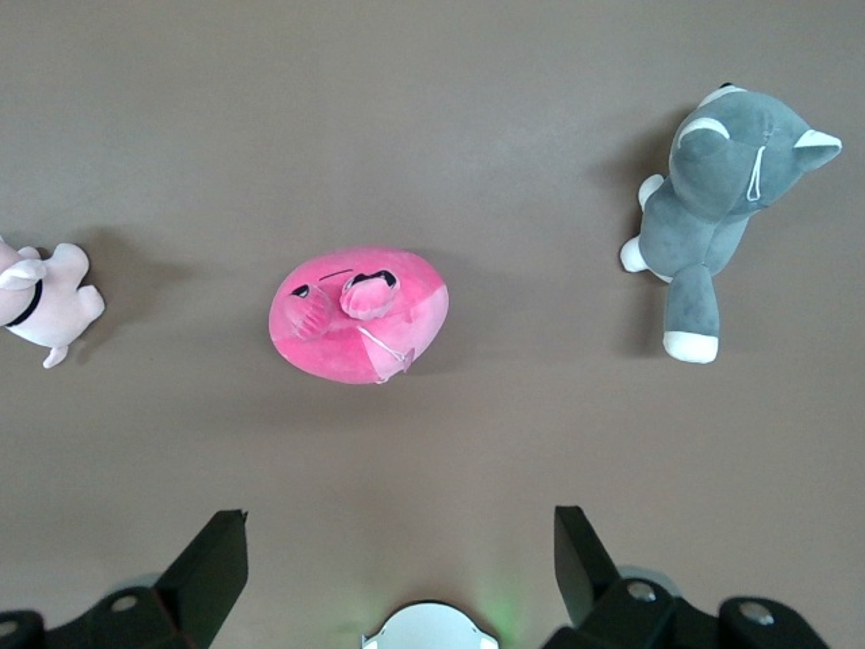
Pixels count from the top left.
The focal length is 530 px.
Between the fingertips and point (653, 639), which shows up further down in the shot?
point (653, 639)

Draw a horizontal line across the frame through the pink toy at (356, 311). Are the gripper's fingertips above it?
no

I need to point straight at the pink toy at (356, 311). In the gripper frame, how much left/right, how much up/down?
2.1 inches to the left, then 1.5 inches up

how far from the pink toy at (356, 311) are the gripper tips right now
11.7 inches

